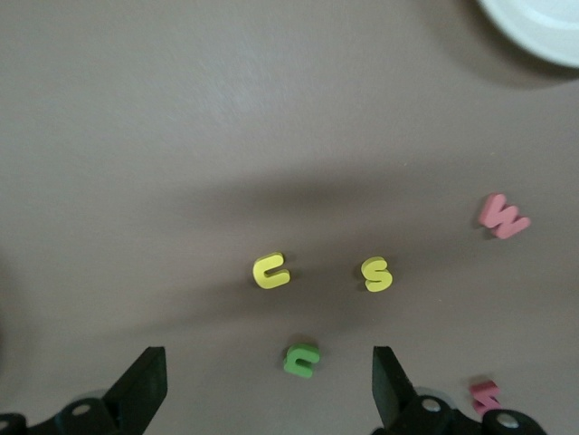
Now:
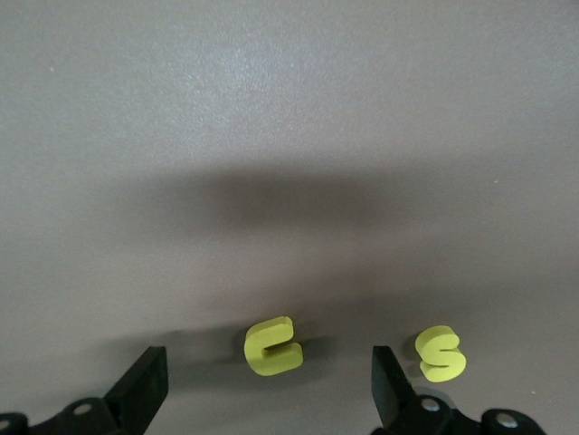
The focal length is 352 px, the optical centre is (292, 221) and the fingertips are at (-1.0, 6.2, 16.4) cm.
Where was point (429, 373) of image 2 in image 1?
[369, 286]
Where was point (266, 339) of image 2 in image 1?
[266, 265]
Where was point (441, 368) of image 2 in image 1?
[377, 282]
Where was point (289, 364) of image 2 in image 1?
[282, 281]
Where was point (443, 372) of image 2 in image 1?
[378, 285]
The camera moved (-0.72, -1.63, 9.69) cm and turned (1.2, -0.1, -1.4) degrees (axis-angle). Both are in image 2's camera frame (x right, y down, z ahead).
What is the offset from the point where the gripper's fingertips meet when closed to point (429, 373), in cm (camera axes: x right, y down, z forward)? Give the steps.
Same point in image 1: (369, 286)
Lens distortion: small
Without the rotation = (369, 286) rotated by (-1.2, 0.1, 1.4) degrees = (368, 296)
Shift in y = 296 - 373 = -77 px
Pixels from centre = 296 - 221 = 75 px
Depth = (focal length * move down - pixels from centre * move ahead) / shift = (352 * (-1.63) - 75 * 9.69) / (-77) = (-573.76 - 726.75) / (-77) = -1300.51 / (-77) = 16.9 cm
Right of the camera = (x - centre x) * depth / focal length = (429 - 292) * 16.9 / 352 = 6.6 cm
Down from the camera = (y - centre y) * depth / focal length = (373 - 221) * 16.9 / 352 = 7.3 cm
From the fingertips = (right, down, depth) - fingertips = (6.6, 7.3, 16.9) - (-1.0, 6.2, 16.4) = (7.6, 1.1, 0.5) cm
Between the fingers? no
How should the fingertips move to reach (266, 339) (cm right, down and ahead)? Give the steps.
Same point in image 1: (266, 265)
Lens distortion: small
Without the rotation = (266, 265) rotated by (-1.2, 0.1, 1.4) degrees = (265, 272)
Shift in y = 272 - 339 = -67 px
Pixels from centre = 272 - 221 = 51 px
Depth = (focal length * move down - pixels from centre * move ahead) / shift = (352 * (-1.63) - 51 * 9.69) / (-67) = (-573.76 - 494.19) / (-67) = -1067.95 / (-67) = 15.9 cm
Right of the camera = (x - centre x) * depth / focal length = (266 - 292) * 15.9 / 352 = -1.2 cm
Down from the camera = (y - centre y) * depth / focal length = (339 - 221) * 15.9 / 352 = 5.3 cm
From the fingertips = (right, down, depth) - fingertips = (-1.2, 5.3, 15.9) - (-1.0, 6.2, 16.4) = (-0.2, -0.9, -0.5) cm
Between the fingers? yes
